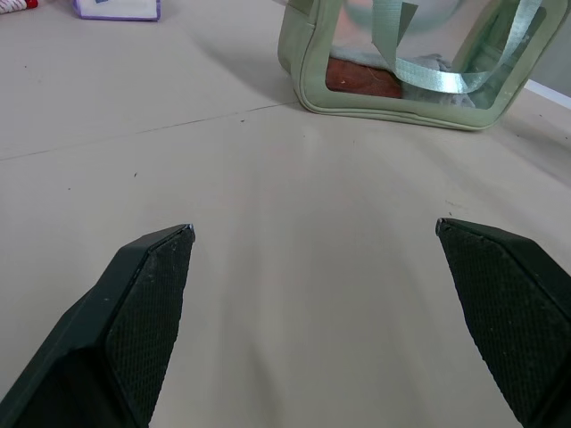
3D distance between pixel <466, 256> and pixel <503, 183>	29.9 centimeters
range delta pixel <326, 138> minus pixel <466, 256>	23.2 centimeters
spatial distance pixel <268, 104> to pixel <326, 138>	6.9 centimeters
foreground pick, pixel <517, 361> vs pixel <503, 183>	Pixel <517, 361>
